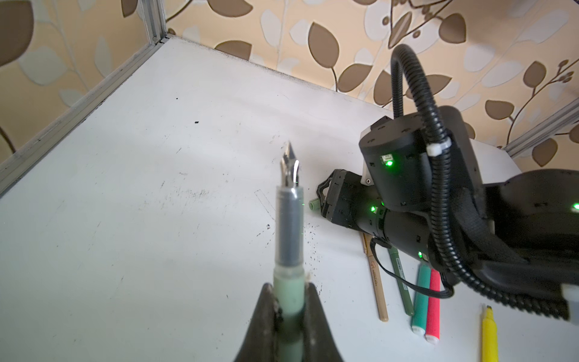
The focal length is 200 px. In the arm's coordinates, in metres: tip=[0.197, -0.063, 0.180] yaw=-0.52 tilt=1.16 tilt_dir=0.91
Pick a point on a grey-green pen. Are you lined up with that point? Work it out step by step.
Grey-green pen: pixel (288, 225)
Where the gripper would land if lowered straight down: (240, 326)
Error right in the picture ≈ -0.012 m, ignoring height (the point only appears right of the landing spot because of the viewpoint)
Error up in the picture ≈ 0.014 m
Picture right, in the arm's axes = (cos(yaw), sin(yaw)) = (cos(-0.52), sin(-0.52)) = (0.868, -0.497)
Picture up, in the arm's axes = (-sin(yaw), cos(yaw)) = (0.497, 0.868)
Move = error right × picture right + error up × picture up = -0.012 × (0.868, -0.497) + 0.014 × (0.497, 0.868) = (-0.003, 0.018) m
Target = tip + move = (0.197, -0.063) + (-0.003, 0.018) = (0.194, -0.045) m
Distance to move = √((-0.003)² + 0.018²) = 0.018 m
Lined up (within 0.02 m)? 0.018 < 0.02, so yes
